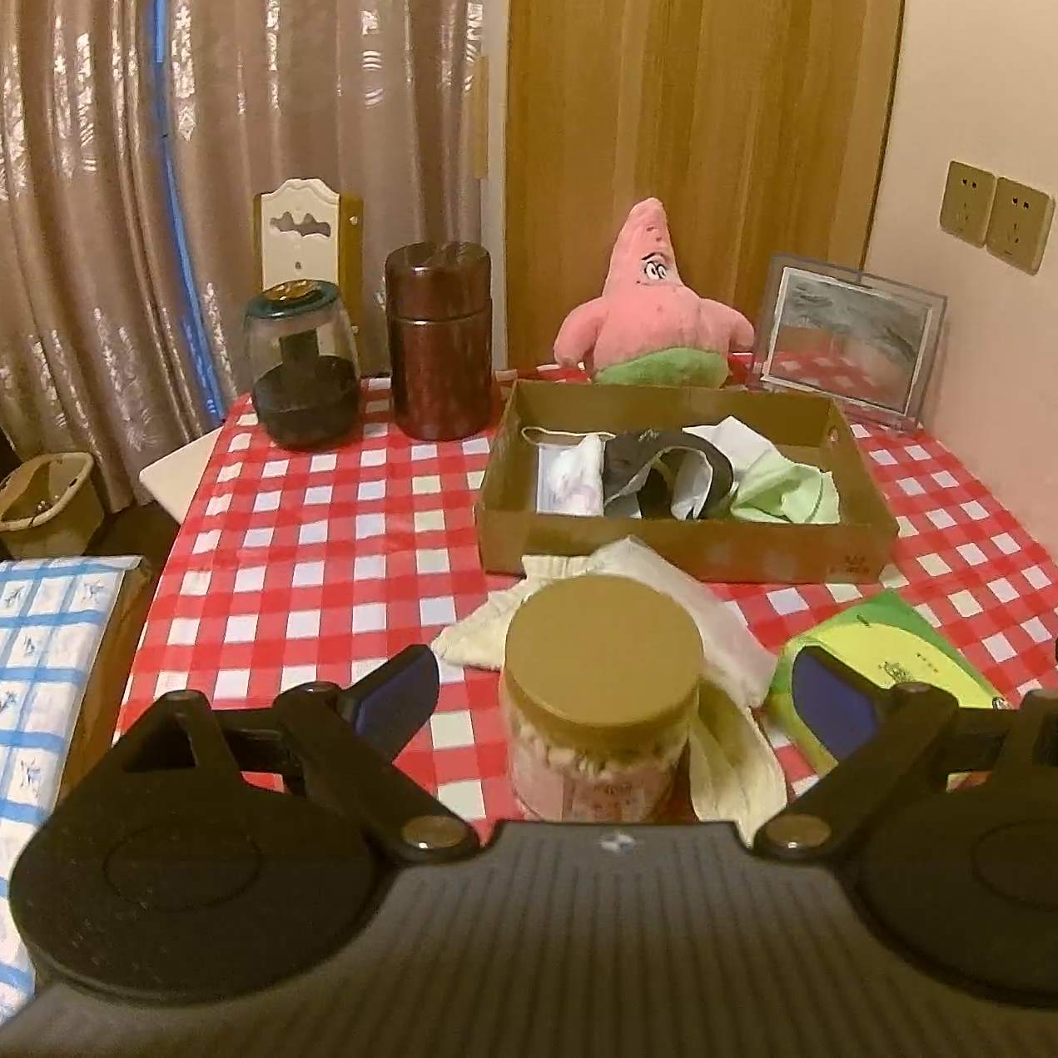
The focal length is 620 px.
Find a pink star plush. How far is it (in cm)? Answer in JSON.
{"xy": [653, 308], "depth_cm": 63.0}
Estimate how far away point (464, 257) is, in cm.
56.5
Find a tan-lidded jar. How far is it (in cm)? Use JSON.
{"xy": [603, 642], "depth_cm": 28.1}
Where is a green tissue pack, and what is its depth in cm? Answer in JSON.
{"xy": [898, 642], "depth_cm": 34.4}
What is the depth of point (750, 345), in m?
0.72
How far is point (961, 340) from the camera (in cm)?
64.0
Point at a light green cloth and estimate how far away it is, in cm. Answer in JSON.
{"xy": [787, 493], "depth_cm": 50.7}
